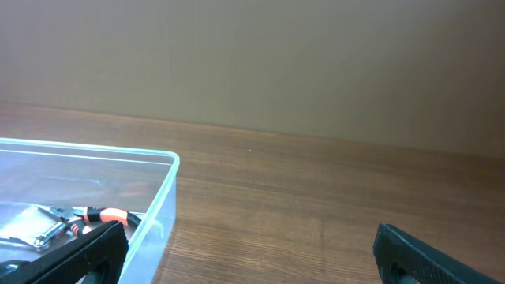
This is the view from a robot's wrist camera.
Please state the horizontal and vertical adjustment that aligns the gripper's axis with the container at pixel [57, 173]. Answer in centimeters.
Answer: It's 26.1 cm left and 11.1 cm down in the gripper's frame.
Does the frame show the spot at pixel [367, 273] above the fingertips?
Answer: No.
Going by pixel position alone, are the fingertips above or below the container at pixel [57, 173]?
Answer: The fingertips appear below the container at pixel [57, 173] in the photo.
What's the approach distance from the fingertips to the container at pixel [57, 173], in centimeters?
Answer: Approximately 21.9 cm.
